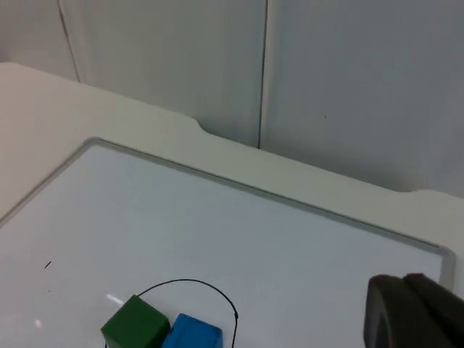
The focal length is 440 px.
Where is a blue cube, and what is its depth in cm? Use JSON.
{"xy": [191, 333], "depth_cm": 44.9}
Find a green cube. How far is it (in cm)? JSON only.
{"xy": [138, 325], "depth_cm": 45.6}
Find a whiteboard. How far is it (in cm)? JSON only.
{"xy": [125, 220], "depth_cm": 62.6}
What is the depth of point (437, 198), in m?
0.673
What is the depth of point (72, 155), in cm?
72.7
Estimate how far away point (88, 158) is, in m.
0.723
